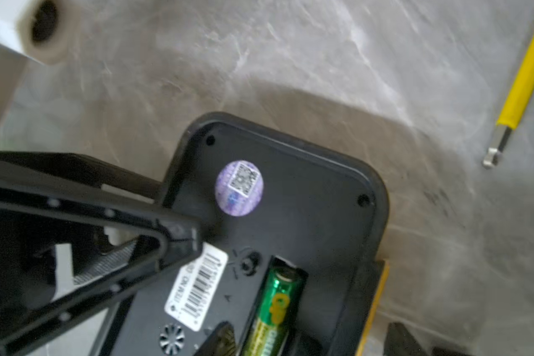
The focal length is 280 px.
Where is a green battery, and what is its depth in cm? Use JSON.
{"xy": [282, 286], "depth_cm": 11.3}
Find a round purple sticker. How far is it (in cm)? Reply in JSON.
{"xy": [240, 181], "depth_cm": 13.2}
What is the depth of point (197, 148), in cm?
14.2
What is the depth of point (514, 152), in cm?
13.4
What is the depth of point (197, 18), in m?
0.21
